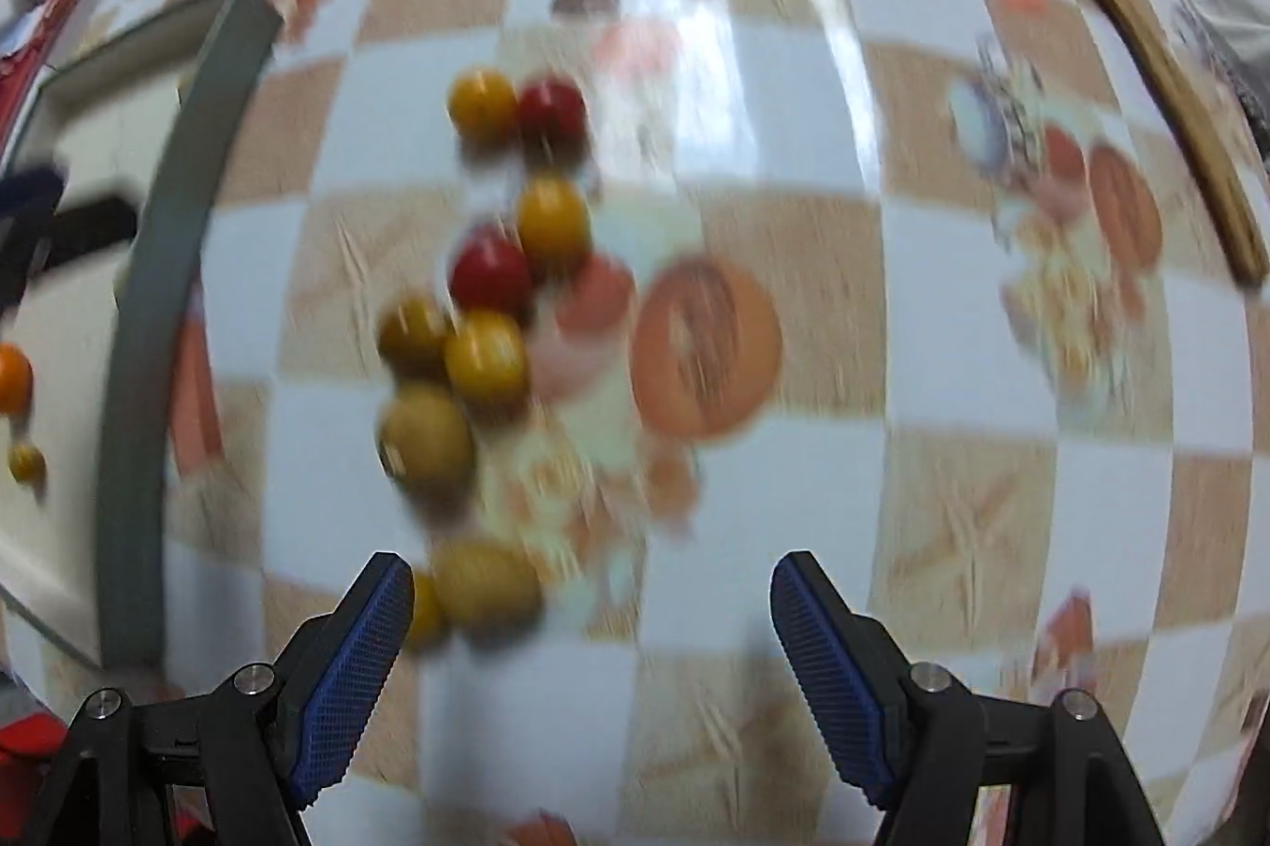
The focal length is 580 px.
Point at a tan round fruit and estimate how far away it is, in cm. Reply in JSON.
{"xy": [488, 586], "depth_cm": 13.8}
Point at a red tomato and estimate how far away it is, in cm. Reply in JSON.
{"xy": [488, 278], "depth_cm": 14.6}
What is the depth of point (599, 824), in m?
0.145
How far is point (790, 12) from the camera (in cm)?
15.6
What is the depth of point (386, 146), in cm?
17.4
